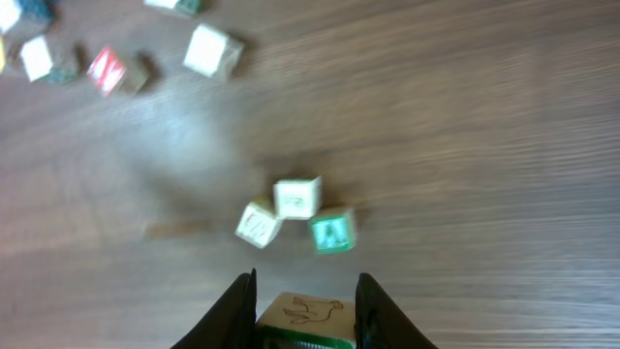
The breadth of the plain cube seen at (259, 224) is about 3.4cm.
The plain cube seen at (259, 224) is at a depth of 26.7cm.
